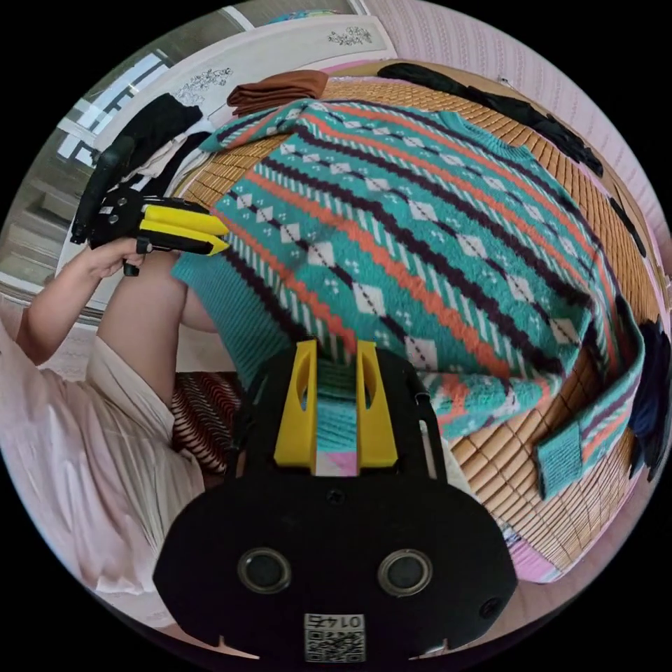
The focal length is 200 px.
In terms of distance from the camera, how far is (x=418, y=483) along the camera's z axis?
0.148ft

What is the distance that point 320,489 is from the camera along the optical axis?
0.045 meters

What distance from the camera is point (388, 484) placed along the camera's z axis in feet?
0.150

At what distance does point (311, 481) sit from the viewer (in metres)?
0.047

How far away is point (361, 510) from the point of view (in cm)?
4.0

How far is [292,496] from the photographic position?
0.142ft
